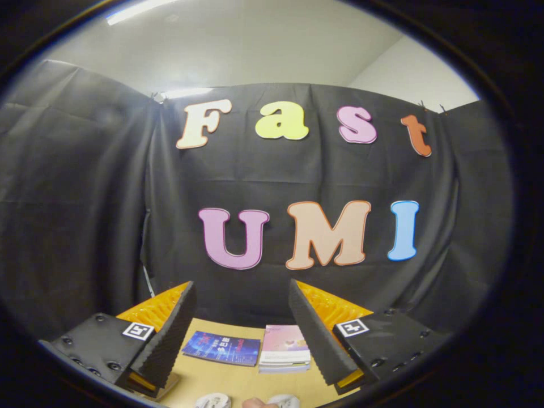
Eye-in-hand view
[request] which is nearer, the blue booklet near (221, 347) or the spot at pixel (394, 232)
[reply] Closer: the blue booklet near (221, 347)
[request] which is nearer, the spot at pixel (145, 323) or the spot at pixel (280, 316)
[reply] Closer: the spot at pixel (145, 323)
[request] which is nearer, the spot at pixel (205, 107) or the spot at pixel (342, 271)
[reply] Closer: the spot at pixel (342, 271)
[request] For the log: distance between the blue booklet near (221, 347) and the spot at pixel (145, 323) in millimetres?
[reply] They're about 635 mm apart.
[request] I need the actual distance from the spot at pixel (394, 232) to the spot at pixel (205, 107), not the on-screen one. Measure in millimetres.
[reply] Approximately 1196 mm.
